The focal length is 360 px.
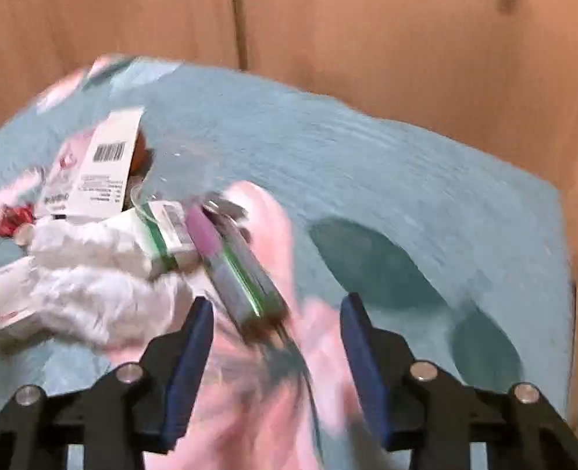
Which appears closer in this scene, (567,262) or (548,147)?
(567,262)

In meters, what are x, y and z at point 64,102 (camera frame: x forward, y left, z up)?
(0.394, 0.308, 0.178)

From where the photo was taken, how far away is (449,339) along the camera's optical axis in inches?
7.17

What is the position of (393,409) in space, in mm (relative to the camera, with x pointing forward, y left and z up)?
(70, -23, -38)

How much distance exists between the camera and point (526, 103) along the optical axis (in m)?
0.447

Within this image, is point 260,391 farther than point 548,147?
No

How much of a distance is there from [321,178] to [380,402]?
20.4cm

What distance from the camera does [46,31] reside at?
2.905ft

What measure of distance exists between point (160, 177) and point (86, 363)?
0.161 metres

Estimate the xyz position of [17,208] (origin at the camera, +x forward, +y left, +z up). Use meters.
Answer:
(0.244, 0.235, 0.019)

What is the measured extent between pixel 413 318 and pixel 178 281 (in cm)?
13.5

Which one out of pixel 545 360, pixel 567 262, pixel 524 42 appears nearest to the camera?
pixel 545 360

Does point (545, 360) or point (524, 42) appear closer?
point (545, 360)

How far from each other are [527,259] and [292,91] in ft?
0.877

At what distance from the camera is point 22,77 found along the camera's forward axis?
35.32 inches

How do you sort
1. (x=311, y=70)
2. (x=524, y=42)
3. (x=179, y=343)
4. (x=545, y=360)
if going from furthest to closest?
1. (x=311, y=70)
2. (x=524, y=42)
3. (x=545, y=360)
4. (x=179, y=343)

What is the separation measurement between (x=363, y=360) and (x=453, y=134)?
58.5cm

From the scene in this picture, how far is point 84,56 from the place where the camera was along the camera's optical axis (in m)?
0.908

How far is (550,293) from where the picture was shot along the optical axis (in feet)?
0.635

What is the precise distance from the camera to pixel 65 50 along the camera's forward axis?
0.938 metres

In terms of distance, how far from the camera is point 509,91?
452mm

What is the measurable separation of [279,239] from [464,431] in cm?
18.3

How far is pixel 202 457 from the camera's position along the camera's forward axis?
14.9 cm
